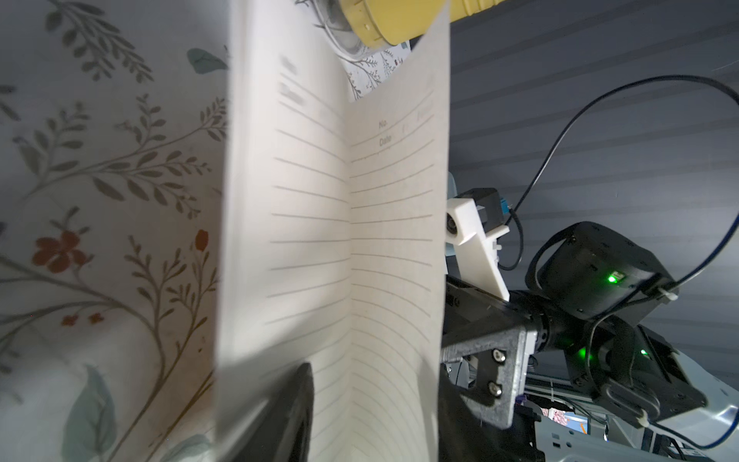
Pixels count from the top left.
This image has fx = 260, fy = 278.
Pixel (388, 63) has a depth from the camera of 35.3 cm.
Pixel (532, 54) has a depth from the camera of 42.0 cm.
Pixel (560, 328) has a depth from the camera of 21.3 cm.
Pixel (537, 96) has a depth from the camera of 43.9 cm.
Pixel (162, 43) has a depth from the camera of 12.2 cm.
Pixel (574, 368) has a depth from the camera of 22.2 cm.
